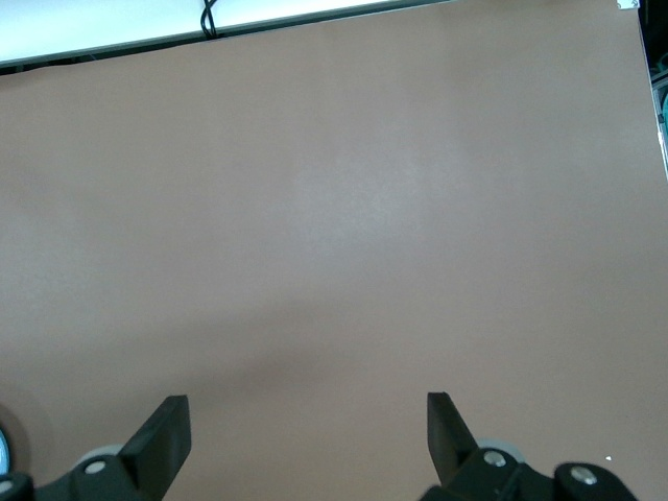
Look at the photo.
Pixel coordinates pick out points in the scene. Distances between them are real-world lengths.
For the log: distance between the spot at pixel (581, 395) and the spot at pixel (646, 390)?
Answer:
115 millimetres.
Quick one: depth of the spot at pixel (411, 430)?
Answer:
657 millimetres.
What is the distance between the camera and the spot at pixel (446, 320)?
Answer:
658 millimetres.
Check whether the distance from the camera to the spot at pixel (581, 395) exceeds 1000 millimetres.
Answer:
Nope.
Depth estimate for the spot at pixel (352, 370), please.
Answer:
650 millimetres.
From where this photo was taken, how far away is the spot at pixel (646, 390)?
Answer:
681 millimetres.
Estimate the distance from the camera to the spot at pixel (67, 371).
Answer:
623 millimetres.
